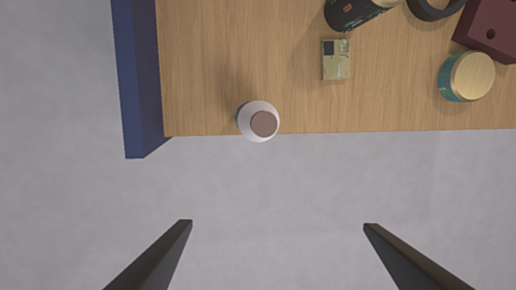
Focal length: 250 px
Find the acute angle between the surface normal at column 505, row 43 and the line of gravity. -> ~0 deg
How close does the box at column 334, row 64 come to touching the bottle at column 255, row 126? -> ~4 inches
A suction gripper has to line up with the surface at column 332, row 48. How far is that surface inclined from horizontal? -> ~0 deg
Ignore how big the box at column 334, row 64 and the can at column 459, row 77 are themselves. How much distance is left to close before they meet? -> ~7 inches
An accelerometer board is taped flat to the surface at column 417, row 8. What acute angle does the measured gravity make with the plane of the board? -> ~1 deg
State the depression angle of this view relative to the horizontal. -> ~77 deg
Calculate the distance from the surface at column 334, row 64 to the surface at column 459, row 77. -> ~8 inches
